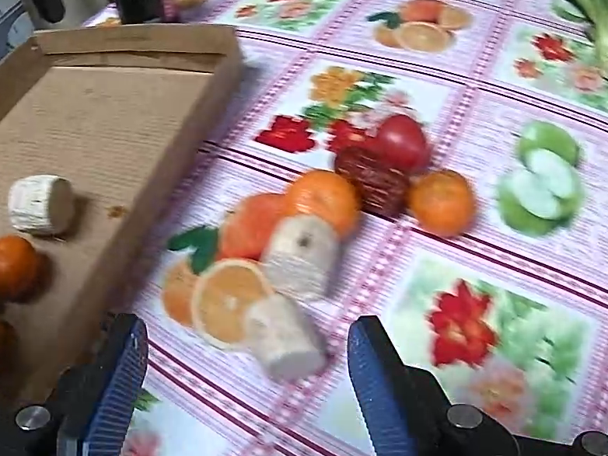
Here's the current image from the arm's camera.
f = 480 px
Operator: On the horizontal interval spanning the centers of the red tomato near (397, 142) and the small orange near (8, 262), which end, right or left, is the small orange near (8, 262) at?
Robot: Left.
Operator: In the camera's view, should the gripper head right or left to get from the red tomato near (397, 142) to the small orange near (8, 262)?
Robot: Left.
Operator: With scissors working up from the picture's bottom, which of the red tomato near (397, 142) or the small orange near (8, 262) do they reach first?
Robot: The small orange.
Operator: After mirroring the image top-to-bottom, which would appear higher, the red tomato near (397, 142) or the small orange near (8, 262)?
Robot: The small orange.
